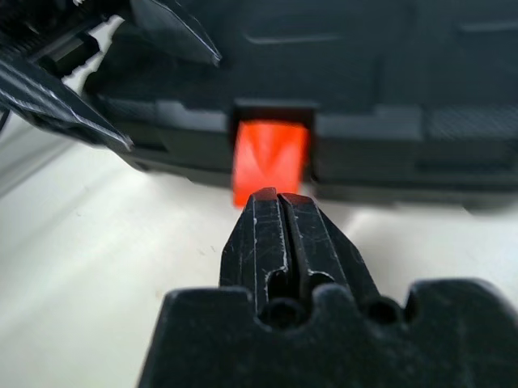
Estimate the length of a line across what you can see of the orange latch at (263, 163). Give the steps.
True size ≈ 2.8 cm
Endpoints: (234, 160), (302, 168)
Size in the image = √((302 − 234)² + (168 − 160)²) = 68 px
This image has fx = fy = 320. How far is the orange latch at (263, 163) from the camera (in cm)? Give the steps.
Distance from the camera = focal length × true size / size in the image = 320 × 2.8 / 68 = 13.2 cm
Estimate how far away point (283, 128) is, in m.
0.13
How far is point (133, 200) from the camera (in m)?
0.19
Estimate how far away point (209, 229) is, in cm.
16.6
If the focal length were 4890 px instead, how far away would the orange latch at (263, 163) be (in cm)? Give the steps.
Distance from the camera = focal length × true size / size in the image = 4890 × 2.8 / 68 = 201.4 cm
